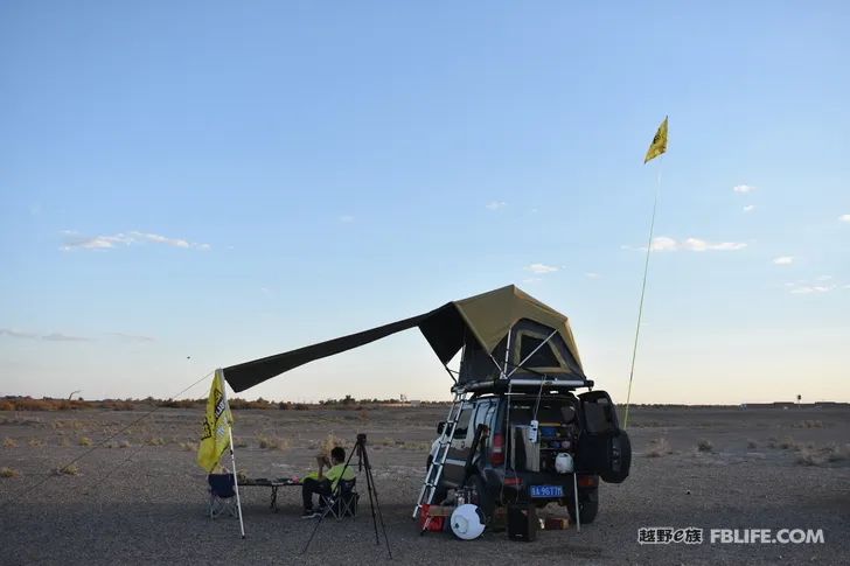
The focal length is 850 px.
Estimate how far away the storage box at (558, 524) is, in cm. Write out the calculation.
Edges: (543, 523), (569, 523)
Physical size: about 36.2 cm
Size in pixels = 569 - 543 = 26 px
Distance = focal length * physical size / size in pixels = 850 * 36.2 / 26 = 1183.5 cm
